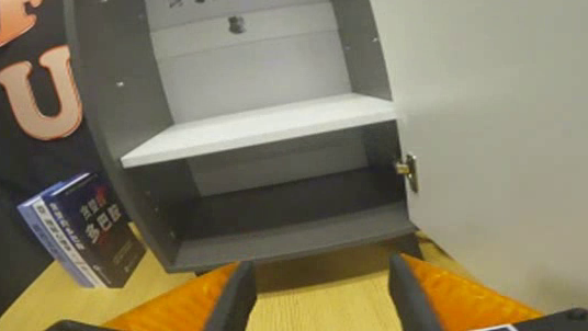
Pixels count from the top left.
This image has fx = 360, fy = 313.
Distance of the spot at pixel (149, 226) from the lens?
A) 18.4 inches
B) 30.0 inches
=> A
Compute the depth of the dark grey cabinet at pixel (122, 96) in camera coordinates.
A) 18.5 inches
B) 9.1 inches
=> A
Please determine whether the spot at pixel (290, 27) is closer to the camera than the spot at pixel (63, 161).
A) Yes
B) No
=> A
